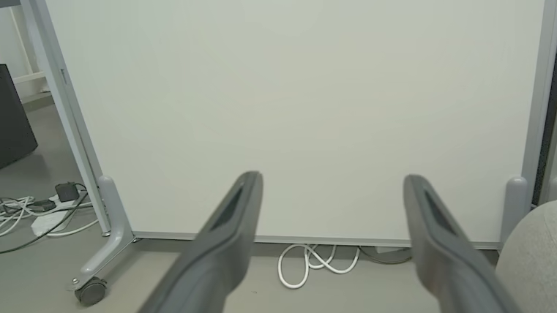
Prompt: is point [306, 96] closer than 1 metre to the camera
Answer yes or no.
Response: yes

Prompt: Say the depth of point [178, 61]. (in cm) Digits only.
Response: 77.0

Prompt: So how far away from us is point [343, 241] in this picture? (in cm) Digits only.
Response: 83.3

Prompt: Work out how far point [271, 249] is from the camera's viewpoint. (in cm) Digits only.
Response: 96.3

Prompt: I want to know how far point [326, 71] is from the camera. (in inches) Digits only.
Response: 27.0

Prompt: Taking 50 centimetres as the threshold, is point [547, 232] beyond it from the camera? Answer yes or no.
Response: no

